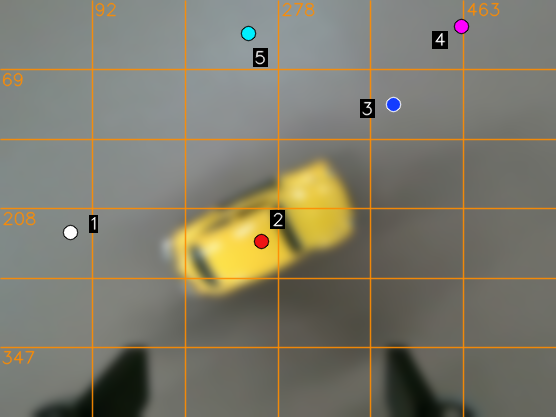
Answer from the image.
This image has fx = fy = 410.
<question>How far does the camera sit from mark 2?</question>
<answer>Roughly 0.215 meters.</answer>
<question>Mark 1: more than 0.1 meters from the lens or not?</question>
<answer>Yep.</answer>
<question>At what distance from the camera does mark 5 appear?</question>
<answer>I'd say 0.219 meters.</answer>
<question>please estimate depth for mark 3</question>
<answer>I'd estimate 0.228 meters.</answer>
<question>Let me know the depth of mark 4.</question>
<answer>Roughly 0.219 meters.</answer>
